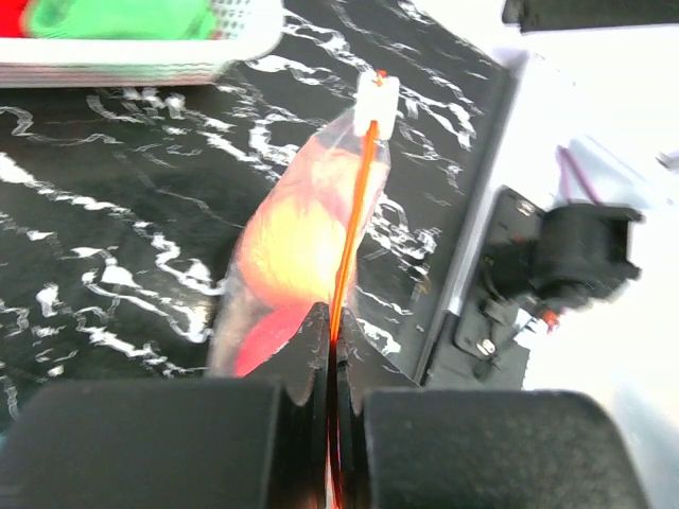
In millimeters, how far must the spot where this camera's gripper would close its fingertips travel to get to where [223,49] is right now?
218

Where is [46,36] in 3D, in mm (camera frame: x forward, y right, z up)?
(260, -187, 141)

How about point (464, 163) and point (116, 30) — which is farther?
point (464, 163)

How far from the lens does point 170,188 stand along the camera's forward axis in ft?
1.15

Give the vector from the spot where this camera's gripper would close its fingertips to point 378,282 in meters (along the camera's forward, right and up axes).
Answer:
(0.263, 0.039, -0.005)

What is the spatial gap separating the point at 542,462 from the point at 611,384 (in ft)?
1.94

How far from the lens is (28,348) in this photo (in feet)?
0.98

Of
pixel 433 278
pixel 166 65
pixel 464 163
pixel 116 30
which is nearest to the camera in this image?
pixel 116 30

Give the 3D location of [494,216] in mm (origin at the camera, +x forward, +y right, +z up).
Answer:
(464, 173, 47)

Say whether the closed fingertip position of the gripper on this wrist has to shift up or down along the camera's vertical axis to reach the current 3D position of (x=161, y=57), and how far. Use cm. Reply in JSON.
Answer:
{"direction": "up", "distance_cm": 14.7}

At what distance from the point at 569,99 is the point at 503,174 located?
176 millimetres

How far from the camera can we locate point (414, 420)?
32 mm

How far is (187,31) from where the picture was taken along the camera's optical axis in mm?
311

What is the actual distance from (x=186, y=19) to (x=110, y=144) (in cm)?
11.7

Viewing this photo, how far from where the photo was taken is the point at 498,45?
54.9 centimetres

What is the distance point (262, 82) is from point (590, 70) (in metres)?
0.45

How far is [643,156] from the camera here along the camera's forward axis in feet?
1.95

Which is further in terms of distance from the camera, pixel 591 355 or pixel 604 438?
pixel 591 355

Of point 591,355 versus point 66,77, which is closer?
point 66,77

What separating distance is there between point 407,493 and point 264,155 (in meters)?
0.38

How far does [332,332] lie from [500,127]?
0.48 m

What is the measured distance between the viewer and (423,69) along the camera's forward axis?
1.552ft

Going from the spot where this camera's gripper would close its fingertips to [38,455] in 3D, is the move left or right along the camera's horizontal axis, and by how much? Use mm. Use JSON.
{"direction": "left", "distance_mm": 21}

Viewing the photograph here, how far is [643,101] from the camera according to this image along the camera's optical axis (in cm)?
55.9

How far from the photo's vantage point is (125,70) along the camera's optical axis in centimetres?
30.0

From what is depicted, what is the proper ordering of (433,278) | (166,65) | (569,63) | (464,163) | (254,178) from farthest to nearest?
(569,63)
(464,163)
(433,278)
(254,178)
(166,65)

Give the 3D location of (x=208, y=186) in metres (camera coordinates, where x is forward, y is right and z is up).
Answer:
(0.364, -0.117, 0.064)
